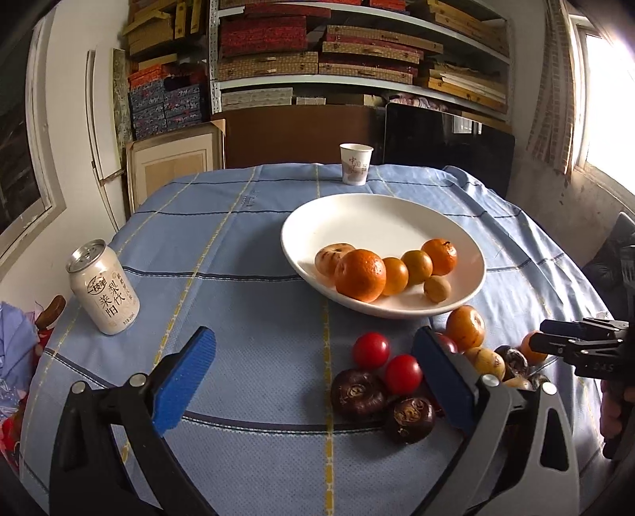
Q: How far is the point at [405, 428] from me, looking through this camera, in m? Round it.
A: 0.13 m
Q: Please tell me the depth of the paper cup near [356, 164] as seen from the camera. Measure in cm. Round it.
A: 49 cm
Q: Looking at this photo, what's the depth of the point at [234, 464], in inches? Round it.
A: 5 in
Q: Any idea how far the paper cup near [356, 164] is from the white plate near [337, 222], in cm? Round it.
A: 20 cm
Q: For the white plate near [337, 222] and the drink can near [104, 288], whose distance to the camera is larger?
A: the white plate
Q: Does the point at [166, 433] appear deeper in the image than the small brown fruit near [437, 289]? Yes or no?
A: no
